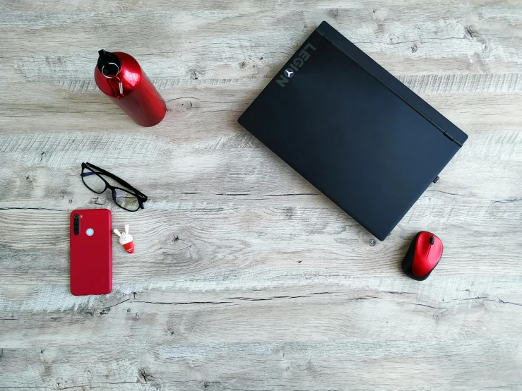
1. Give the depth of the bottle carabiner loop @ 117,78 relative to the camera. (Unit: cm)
Roughly 84.4 centimeters from the viewpoint.
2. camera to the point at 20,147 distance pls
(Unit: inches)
The camera is 40.4 inches from the point at 20,147.
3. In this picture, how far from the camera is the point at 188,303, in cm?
That's 101.3 centimeters.
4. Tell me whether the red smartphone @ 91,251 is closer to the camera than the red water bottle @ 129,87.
no
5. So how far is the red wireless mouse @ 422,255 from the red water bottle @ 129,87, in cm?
Estimated: 60.0 centimeters.
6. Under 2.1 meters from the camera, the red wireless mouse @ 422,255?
yes
